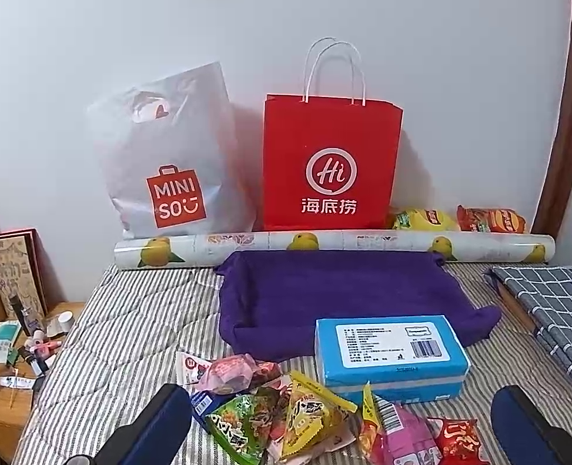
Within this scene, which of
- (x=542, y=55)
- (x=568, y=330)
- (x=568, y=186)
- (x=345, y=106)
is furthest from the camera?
(x=568, y=186)

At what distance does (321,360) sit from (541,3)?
87.0cm

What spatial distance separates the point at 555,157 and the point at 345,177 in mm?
563

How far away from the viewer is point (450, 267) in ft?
2.045

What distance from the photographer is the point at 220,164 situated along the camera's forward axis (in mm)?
567

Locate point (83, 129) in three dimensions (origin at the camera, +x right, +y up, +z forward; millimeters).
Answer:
(-422, 225, 645)

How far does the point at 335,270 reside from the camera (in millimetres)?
582

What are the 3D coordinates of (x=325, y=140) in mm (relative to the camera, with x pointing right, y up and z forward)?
(62, 151, 577)

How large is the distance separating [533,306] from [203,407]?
18.65 inches

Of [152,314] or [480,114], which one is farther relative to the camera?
[480,114]

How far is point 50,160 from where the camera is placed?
2.180 feet

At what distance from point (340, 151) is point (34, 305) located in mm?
790

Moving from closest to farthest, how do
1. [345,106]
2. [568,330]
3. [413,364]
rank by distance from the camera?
[413,364], [568,330], [345,106]

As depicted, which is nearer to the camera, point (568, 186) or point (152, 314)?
point (152, 314)

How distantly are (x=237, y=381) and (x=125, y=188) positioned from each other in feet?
1.306

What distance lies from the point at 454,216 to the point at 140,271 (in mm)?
676

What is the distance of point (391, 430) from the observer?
24.8 centimetres

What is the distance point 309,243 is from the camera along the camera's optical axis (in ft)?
1.938

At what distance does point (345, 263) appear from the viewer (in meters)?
0.587

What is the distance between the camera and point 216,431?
291mm

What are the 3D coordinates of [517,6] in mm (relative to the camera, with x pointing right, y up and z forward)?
(464, 523, 556)

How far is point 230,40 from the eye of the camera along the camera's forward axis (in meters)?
0.601

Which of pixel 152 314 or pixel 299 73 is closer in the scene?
pixel 152 314
